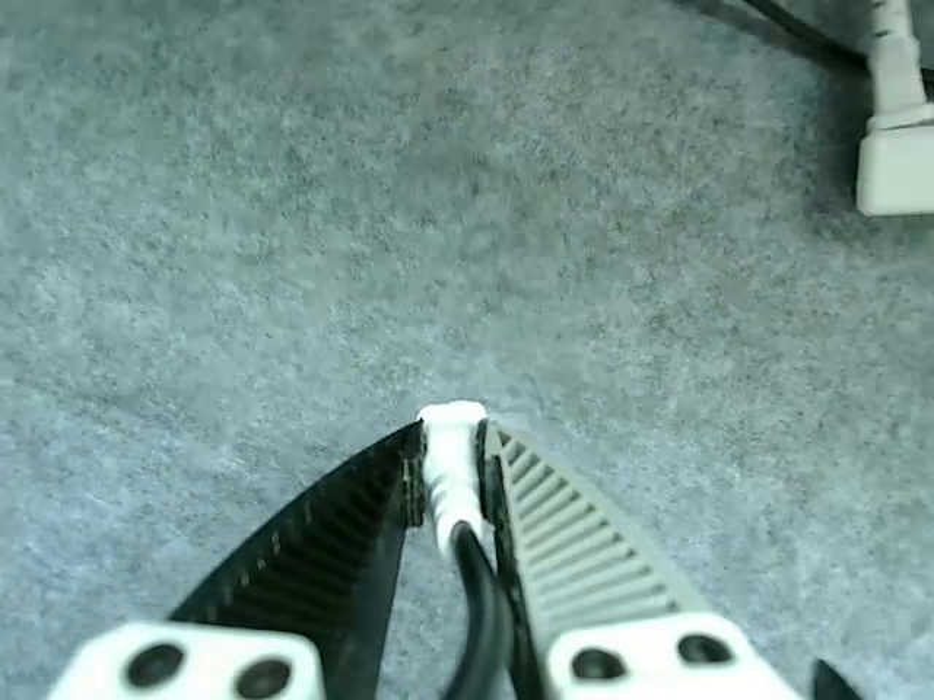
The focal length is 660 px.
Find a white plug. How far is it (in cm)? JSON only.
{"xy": [448, 423], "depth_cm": 13.8}
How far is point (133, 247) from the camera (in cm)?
17.7
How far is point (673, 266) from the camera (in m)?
0.184
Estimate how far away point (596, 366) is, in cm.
18.8
